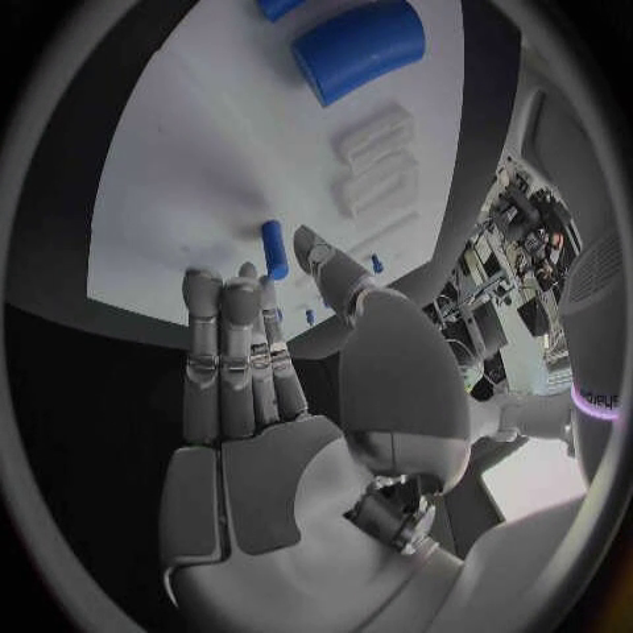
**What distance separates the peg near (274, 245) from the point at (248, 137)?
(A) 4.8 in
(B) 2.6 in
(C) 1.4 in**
B

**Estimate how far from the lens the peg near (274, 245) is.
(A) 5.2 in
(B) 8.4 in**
A

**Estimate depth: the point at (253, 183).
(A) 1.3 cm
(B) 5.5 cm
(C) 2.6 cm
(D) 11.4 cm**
D

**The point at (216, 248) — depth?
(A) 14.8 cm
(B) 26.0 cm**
A

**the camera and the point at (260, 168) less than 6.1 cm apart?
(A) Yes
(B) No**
B

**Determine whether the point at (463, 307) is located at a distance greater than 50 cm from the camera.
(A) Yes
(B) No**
A

